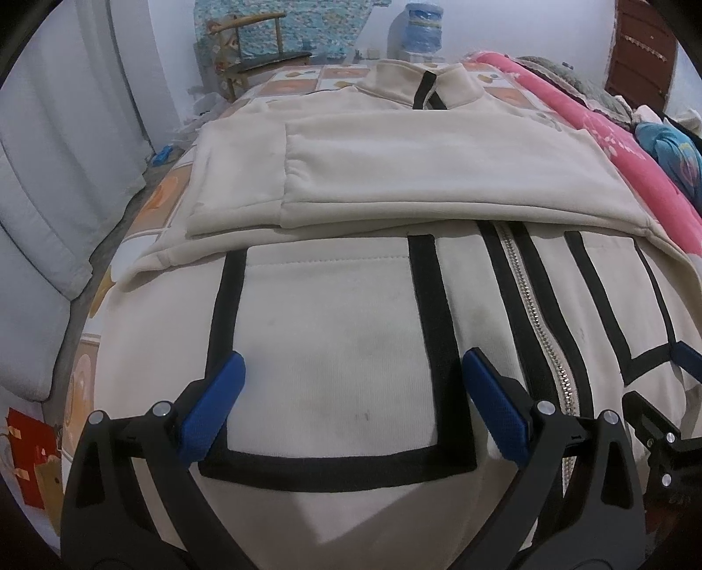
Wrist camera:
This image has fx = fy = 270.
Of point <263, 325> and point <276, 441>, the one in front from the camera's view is point <276, 441>.
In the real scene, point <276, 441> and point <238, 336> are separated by 2.1 inches, point to point.
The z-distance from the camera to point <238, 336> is 4.8 inches.
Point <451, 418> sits 3.8 inches from the camera.
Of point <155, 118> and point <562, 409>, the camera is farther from point <155, 118>.
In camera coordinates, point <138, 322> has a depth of 4.9 inches.
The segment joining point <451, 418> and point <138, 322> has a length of 6.9 inches.
